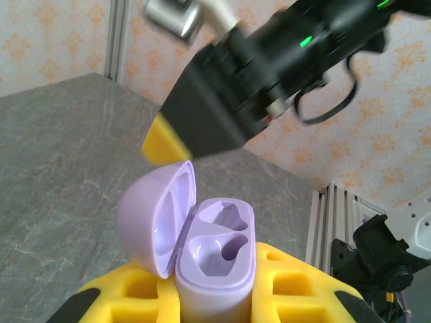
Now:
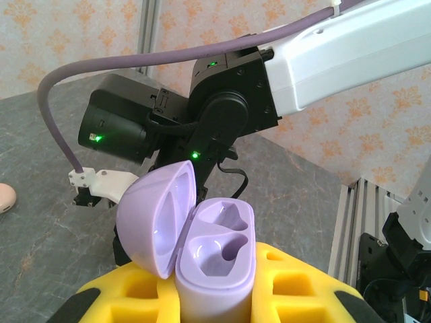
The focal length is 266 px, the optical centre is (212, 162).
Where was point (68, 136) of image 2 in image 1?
[30, 149]
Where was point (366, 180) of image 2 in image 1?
[335, 185]
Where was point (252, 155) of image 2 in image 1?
[226, 164]
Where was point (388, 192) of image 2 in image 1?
[355, 196]
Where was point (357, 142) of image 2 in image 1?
[326, 150]
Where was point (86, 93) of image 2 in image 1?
[50, 102]
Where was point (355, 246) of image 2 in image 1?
[327, 252]
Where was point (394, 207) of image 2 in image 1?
[361, 211]
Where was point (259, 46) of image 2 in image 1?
moved
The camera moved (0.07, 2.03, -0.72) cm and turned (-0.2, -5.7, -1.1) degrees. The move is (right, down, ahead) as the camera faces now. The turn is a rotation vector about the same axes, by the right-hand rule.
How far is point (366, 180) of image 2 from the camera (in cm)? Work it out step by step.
In image 1: (335, 185)
Lens distortion: small
With the camera's turn undone = (335, 185) rotated by (0.2, 5.7, 1.1) degrees = (368, 188)
Disparity in y = 188 - 180 = 8 px, too small to triangulate
Estimated depth: about 69.3 cm
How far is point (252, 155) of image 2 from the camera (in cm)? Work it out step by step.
In image 1: (226, 164)
Lens distortion: small
With the camera's turn undone = (226, 164) rotated by (0.2, 5.7, 1.1) degrees = (253, 164)
Disparity in y = 164 - 155 = 9 px, too small to triangulate
Estimated depth: about 63.6 cm
